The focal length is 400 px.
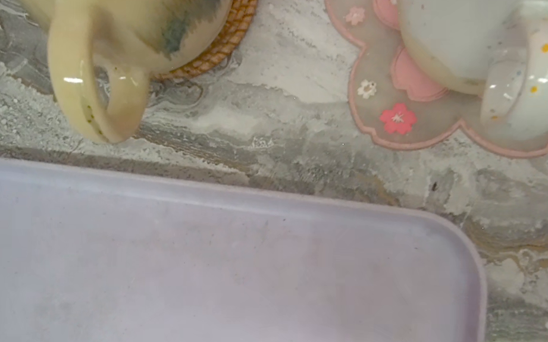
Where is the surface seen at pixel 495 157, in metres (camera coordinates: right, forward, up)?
(0.117, 0.208, 0.006)

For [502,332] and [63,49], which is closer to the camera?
[63,49]

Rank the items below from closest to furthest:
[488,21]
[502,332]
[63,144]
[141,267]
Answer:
[488,21], [502,332], [141,267], [63,144]

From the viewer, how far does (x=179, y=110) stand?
0.793 feet

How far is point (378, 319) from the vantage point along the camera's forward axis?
19.0 cm

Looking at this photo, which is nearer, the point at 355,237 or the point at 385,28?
the point at 355,237

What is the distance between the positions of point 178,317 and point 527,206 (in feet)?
0.618

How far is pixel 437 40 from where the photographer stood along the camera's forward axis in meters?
0.182

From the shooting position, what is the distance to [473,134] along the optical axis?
211 mm

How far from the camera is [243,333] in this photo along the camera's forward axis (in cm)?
19.8

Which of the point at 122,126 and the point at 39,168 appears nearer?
the point at 122,126

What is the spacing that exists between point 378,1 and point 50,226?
0.718 ft

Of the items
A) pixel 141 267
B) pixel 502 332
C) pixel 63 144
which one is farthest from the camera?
pixel 63 144

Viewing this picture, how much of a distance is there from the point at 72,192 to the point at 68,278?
45 mm

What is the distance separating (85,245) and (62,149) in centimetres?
5.7

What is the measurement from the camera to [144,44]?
0.186m

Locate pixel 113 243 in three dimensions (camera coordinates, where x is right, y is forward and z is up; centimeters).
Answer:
(-8.7, 22.1, -3.8)

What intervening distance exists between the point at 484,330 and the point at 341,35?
16.5cm

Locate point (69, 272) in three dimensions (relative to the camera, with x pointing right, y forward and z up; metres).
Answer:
(-0.111, 0.221, -0.053)

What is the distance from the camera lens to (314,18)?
0.246 meters

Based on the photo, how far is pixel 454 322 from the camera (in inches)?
7.25

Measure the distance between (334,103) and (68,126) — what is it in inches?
6.15

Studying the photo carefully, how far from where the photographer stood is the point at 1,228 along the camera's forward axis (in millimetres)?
234
